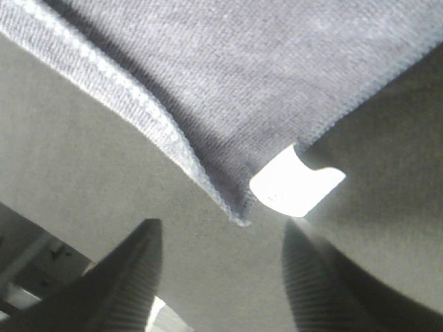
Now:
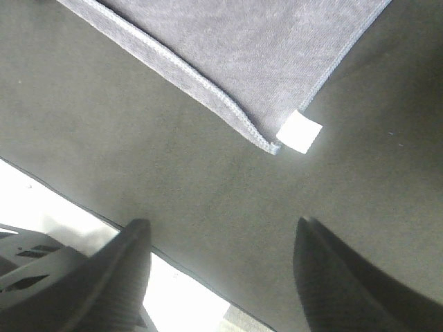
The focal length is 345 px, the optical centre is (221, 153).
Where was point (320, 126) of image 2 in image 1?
[342, 175]
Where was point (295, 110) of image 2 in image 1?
[292, 144]
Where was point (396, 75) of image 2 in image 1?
out of view
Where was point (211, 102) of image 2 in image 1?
[123, 101]
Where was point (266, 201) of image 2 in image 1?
[230, 257]
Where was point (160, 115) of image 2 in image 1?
[39, 104]
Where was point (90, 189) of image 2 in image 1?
out of view
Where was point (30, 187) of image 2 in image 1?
out of view
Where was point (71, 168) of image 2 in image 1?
out of view
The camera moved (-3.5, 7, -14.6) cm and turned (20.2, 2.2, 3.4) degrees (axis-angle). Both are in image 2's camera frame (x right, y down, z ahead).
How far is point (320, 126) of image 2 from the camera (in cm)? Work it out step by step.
In image 1: (342, 175)
Lens distortion: small
With the camera's turn undone = (342, 175) rotated by (-20.2, -2.2, -3.4) degrees = (342, 296)
Disparity in y = 296 - 126 = 170 px
Pixels from centre = 296 - 153 = 143 px
Depth = (focal length * move down - pixels from centre * move ahead) / disparity = (345 * 7 - 143 * (-14.6)) / 170 = (2415 - (-2087.8)) / 170 = 4502.8 / 170 = 26.5 cm
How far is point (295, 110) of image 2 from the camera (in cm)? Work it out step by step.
In image 1: (292, 144)
Lens distortion: small
With the camera's turn undone = (292, 144) rotated by (-20.2, -2.2, -3.4) degrees = (285, 265)
Disparity in y = 265 - 110 = 155 px
Pixels from centre = 265 - 153 = 112 px
Depth = (focal length * move down - pixels from centre * move ahead) / disparity = (345 * 7 - 112 * (-14.6)) / 155 = (2415 - (-1635.2)) / 155 = 4050.2 / 155 = 26.1 cm
